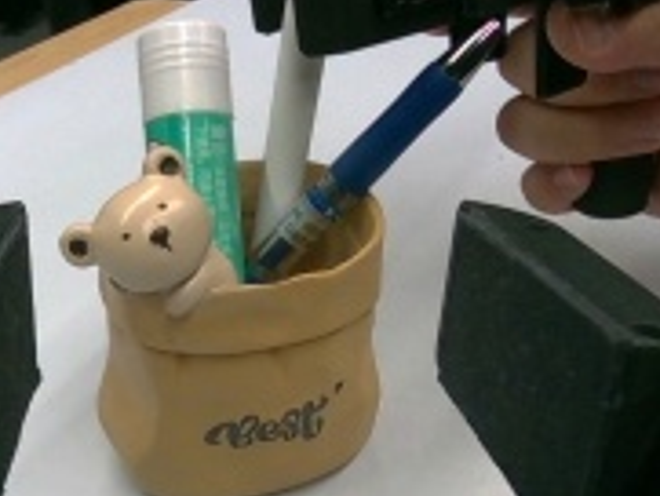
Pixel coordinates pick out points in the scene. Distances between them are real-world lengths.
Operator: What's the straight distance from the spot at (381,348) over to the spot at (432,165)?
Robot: 14.1 cm
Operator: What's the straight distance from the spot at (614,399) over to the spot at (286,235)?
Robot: 15.1 cm
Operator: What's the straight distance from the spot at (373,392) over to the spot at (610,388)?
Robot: 15.5 cm
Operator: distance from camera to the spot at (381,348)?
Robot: The spot at (381,348) sits about 29.0 cm away.
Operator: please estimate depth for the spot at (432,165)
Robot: Depth: 40.6 cm.
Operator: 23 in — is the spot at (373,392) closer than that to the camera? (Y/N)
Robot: Y
